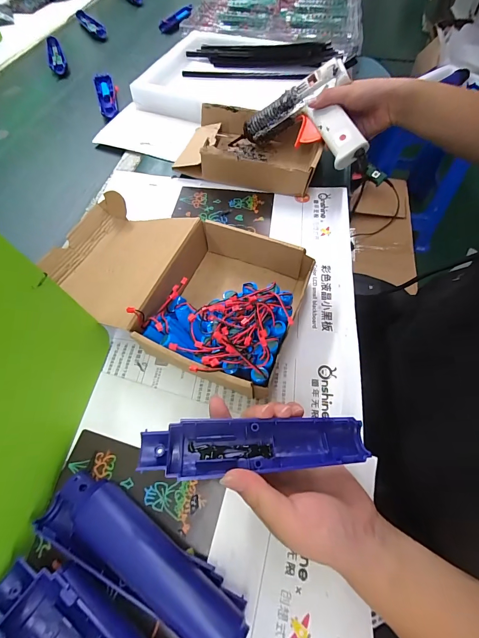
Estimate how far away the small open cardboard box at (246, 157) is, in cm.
52.0
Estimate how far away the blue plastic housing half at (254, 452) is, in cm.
24.4
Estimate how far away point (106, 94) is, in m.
0.66
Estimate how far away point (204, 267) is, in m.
0.34
